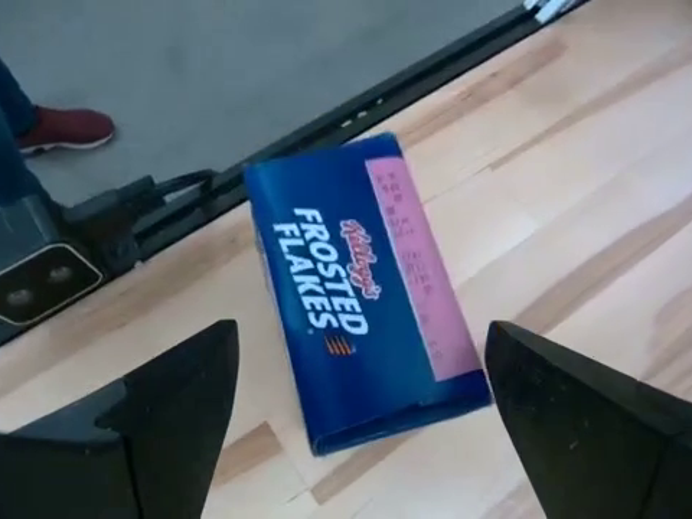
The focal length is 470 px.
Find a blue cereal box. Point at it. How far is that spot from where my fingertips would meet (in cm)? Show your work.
Where the fingertips would meet: pixel (364, 341), depth: about 10.9 cm
Blue cereal box: pixel (384, 359), depth: about 9.8 cm
Forward = object depth - fingertip depth = 9.8 - 10.9 = -1.1 cm
Right of the fingertips: about 0.3 cm
Down from the fingertips: about 0.2 cm
Total distance = sqrt(forward^2 + right^2 + down^2) = sqrt((-1.1)^2 + 0.3^2 + 0.2^2) = 1.2 cm
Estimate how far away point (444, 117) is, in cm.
26.8
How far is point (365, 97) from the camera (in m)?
0.270
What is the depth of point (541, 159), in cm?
26.1
